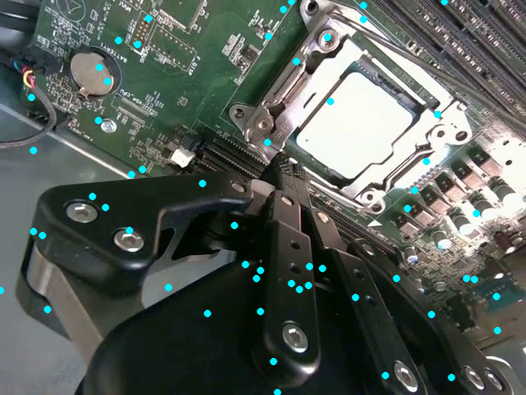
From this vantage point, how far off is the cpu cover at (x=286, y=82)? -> Along the camera's viewing axis, the cpu cover at (x=286, y=82) is 5.7 in out.
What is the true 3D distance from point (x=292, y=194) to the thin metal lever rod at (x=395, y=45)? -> Going straight from point (x=292, y=194) to the thin metal lever rod at (x=395, y=45) covers 3.0 in.
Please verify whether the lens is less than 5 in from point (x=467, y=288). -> no
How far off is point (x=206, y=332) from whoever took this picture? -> Point (x=206, y=332) appears at a camera distance of 2.5 in.
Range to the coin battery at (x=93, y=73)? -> The depth at the coin battery at (x=93, y=73) is 5.9 in.
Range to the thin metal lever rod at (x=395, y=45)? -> Looking through the camera, the thin metal lever rod at (x=395, y=45) is about 5.4 in away.
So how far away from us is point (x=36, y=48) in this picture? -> The range from the camera to point (x=36, y=48) is 5.8 in.
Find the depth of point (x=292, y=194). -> Point (x=292, y=194) has a depth from the camera of 5.2 in.
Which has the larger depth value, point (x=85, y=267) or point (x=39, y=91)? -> Of the two, point (x=85, y=267) and point (x=39, y=91), the farther is point (x=39, y=91).
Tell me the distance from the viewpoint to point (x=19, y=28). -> The z-distance from the camera to point (x=19, y=28) is 6.1 in.
